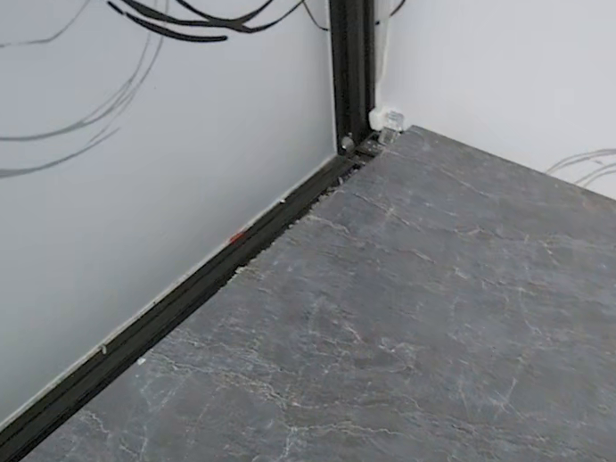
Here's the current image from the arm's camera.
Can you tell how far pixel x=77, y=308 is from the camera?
0.417 meters.
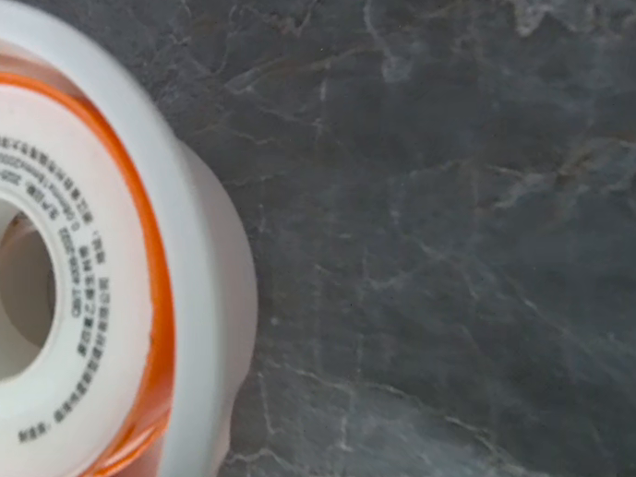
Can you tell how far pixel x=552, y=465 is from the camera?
0.137 meters.
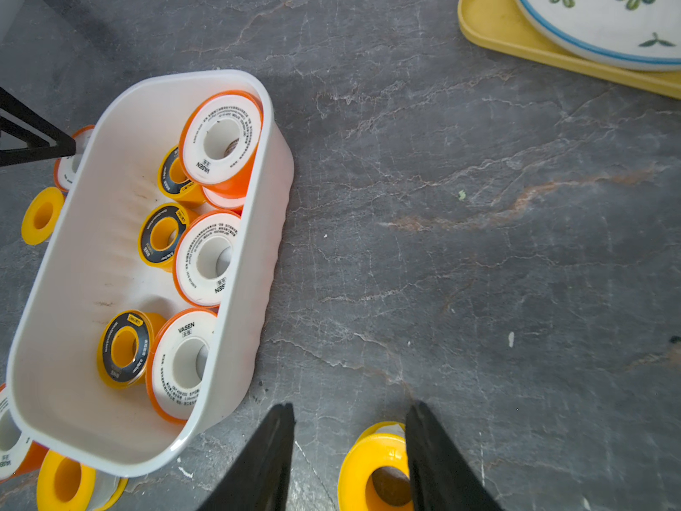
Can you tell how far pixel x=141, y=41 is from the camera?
0.364 meters.
